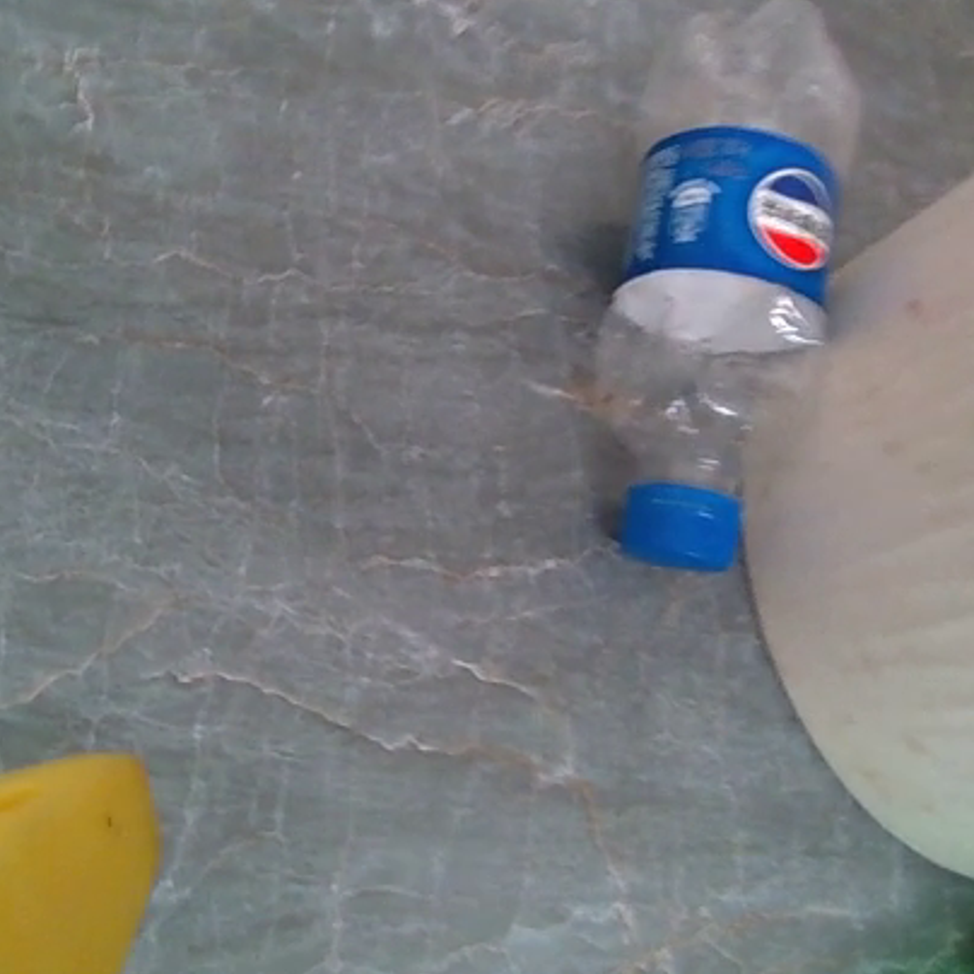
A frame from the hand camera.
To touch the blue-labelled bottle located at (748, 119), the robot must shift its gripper 4.5 centimeters to the right, 4.3 centimeters up and 19.4 centimeters forward.
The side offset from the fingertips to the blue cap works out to 2.6 centimeters to the right.
